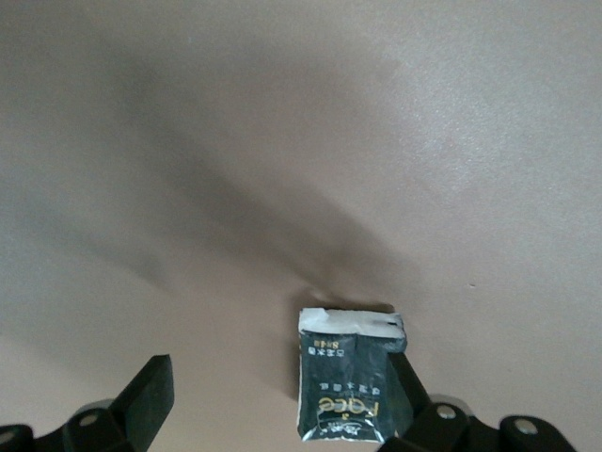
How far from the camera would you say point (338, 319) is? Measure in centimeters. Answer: 18.4 centimeters
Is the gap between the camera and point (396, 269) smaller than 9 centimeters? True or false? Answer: False
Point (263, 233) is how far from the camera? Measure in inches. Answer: 7.4 inches
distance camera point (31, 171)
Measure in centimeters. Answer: 19.2 centimeters
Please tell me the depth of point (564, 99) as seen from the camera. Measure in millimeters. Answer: 153 millimeters
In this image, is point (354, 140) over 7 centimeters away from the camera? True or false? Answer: True
